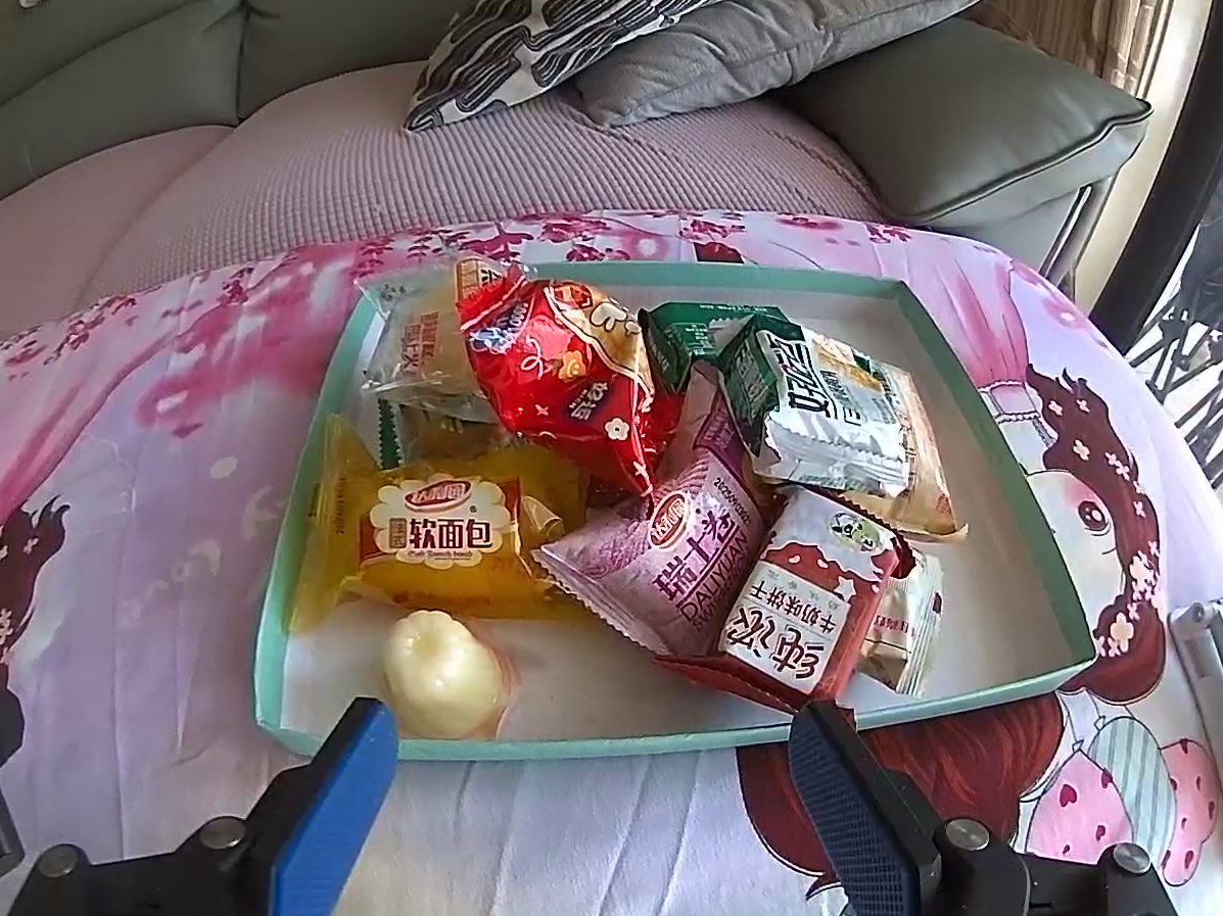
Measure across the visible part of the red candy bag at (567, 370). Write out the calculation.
Physical size ≈ 4.8 cm
Edge pixels: (530, 440), (607, 297)
Size in the image = √((607 − 530)² + (440 − 297)²) = 162 px
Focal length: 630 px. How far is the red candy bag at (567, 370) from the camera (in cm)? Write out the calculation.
Distance from the camera = focal length × physical size / size in the image = 630 × 4.8 / 162 = 18.7 cm
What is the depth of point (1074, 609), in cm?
18.6
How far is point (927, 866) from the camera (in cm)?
6.5
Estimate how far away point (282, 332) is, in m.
0.313
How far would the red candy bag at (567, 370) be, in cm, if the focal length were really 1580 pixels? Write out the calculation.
Distance from the camera = focal length × physical size / size in the image = 1580 × 4.8 / 162 = 46.8 cm
